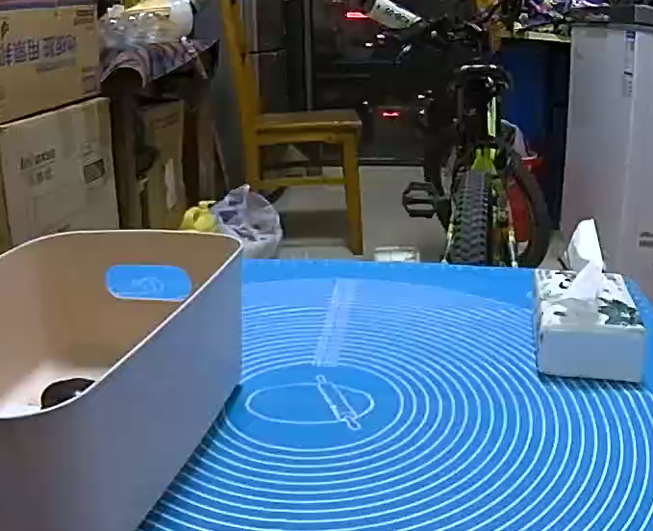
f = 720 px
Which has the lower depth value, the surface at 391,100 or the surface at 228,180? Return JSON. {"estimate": "surface at 228,180"}
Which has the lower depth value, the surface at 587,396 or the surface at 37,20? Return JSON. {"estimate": "surface at 587,396"}
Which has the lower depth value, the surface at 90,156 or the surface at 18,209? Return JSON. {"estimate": "surface at 18,209"}
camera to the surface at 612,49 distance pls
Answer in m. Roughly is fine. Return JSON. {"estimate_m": 1.7}
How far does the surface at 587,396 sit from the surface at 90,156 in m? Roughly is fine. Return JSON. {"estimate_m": 1.2}
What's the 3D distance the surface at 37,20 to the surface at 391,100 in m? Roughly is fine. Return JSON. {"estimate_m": 2.5}
